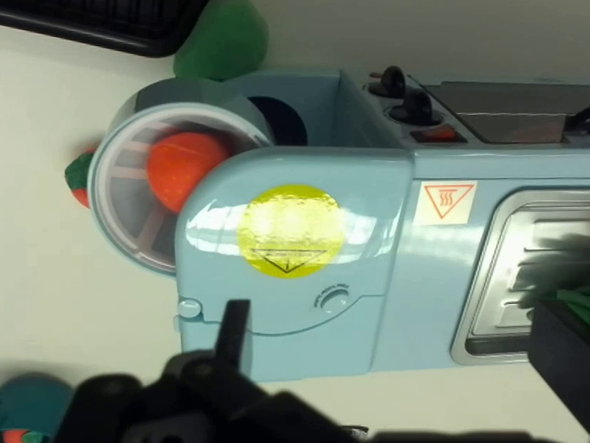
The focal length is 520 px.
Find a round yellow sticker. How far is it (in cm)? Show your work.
Location: (290, 223)
Edge pixels: (237, 231), (343, 231)
Apparent size = 343 - 237 = 106 px
True size ≈ 6.4 cm
Depth = focal length * true size / apparent size = 520 * 6.4 / 106 = 31.4 cm
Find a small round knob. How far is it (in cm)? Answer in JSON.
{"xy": [388, 88], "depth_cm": 38.6}
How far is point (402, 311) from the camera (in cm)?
36.0
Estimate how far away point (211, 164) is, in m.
0.295
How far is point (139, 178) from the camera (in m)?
0.322
